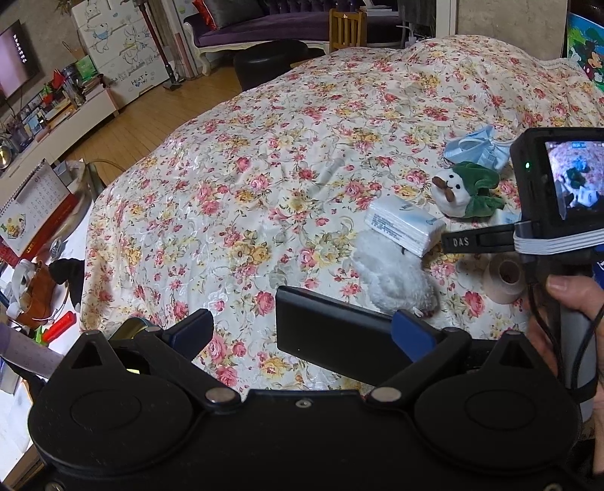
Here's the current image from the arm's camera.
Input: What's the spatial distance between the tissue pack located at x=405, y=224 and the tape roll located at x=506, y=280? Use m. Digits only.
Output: 0.12
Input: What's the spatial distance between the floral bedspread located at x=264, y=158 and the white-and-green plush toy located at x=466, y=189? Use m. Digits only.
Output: 0.28
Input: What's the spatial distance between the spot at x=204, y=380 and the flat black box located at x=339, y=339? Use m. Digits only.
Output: 0.16
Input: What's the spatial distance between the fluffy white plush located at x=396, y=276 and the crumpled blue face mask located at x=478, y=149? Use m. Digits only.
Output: 0.22
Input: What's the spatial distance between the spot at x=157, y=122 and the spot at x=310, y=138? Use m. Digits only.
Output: 1.65
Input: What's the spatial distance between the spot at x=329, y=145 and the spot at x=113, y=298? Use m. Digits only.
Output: 0.44
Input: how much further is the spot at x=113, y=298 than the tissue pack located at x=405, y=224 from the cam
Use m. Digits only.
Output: 0.13
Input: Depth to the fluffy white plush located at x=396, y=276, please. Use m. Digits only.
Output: 0.22
